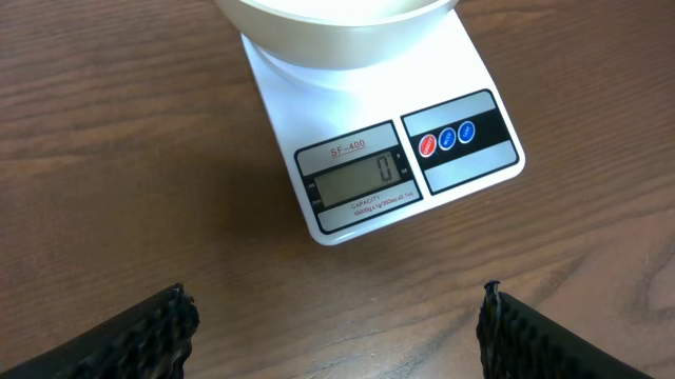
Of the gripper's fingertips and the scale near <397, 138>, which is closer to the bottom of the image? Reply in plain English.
The gripper's fingertips are closer to the bottom edge than the scale near <397, 138>.
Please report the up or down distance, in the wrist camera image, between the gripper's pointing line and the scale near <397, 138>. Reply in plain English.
Roughly 5 mm up.
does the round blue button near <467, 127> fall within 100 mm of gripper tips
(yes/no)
no
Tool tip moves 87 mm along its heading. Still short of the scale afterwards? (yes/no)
yes
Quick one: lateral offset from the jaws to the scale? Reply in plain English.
Best guess: 37 mm right.
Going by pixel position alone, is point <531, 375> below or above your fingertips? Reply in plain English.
In the 2D image, point <531, 375> is below the fingertips.
